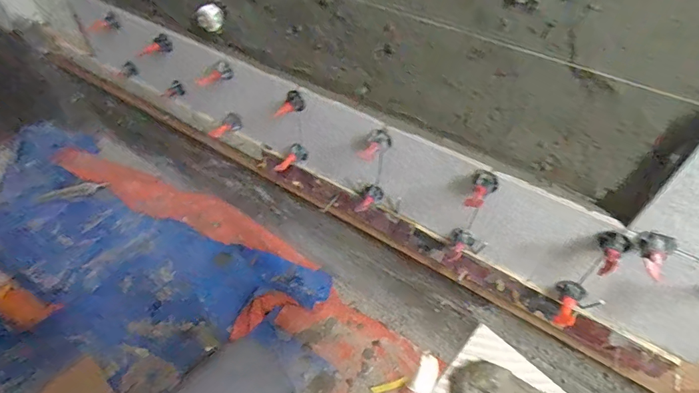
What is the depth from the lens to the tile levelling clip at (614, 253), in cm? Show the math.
Opposite edges: (608, 230), (608, 274)
True span across the view ≈ 4.7 cm
Span in the image = 274 - 230 = 44 px
Focal length ≈ 400 px
Distance from the camera = focal length * true span / span in the image = 400 * 4.7 / 44 = 42.7 cm
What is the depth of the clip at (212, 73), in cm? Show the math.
Opposite edges: (195, 82), (233, 70)
True span across the view ≈ 6.5 cm
Span in the image = sqrt((233 - 195)^2 + (82 - 70)^2) = 40 px
Distance from the camera = focal length * true span / span in the image = 400 * 6.5 / 40 = 65.0 cm
